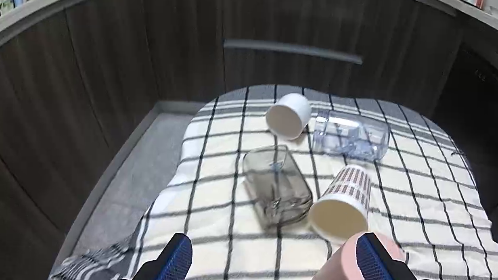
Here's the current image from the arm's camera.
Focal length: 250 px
Which direction of camera yaw, left or right, would bring the grey floor strip closer to the middle of the image? left
If a pan meant to centre the grey floor strip went the wrong way, which edge of the view would the grey floor strip drift toward, right or left? left
A time-of-flight sensor at the camera times light round trips. Which gives the shorter round trip: the white cup at column 288, row 115 or the brown-patterned paper cup at column 341, row 205? the brown-patterned paper cup
A rangefinder aimed at the brown-patterned paper cup at column 341, row 205 accidentally measured the white cup at column 288, row 115 instead. Is the resulting reading for the brown-patterned paper cup at column 341, row 205 too high or too low? too high
